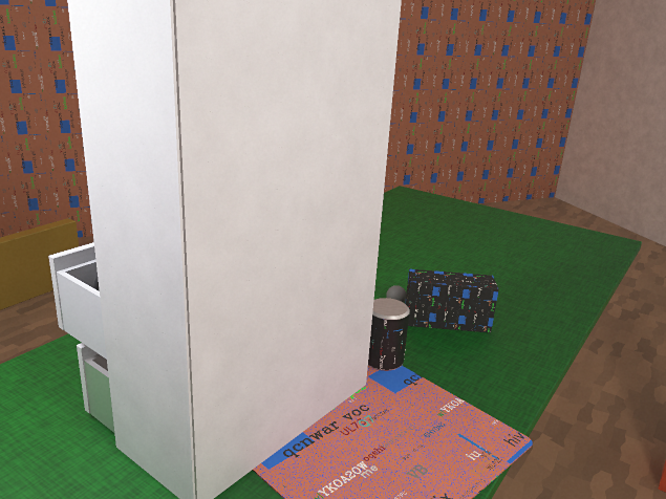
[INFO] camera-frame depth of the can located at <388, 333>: 102.9 cm
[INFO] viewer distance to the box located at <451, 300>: 119.0 cm
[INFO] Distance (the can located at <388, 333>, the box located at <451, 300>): 21.6 cm
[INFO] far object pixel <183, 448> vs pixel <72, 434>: pixel <72, 434>
